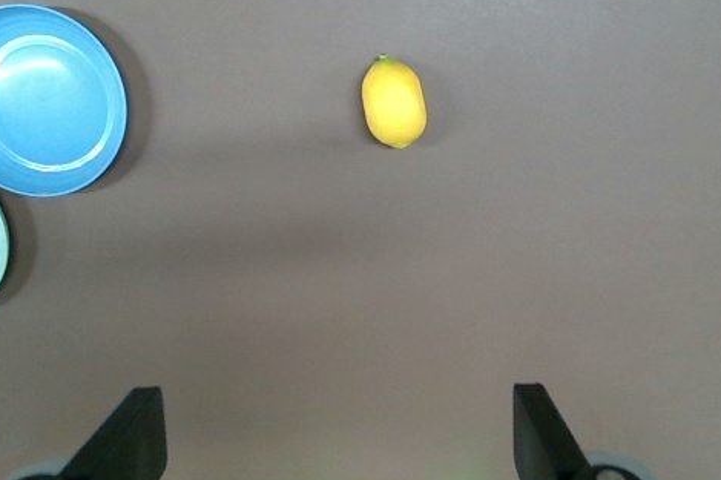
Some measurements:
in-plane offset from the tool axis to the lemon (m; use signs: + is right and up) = (0.029, 0.080)
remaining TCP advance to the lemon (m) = 0.408
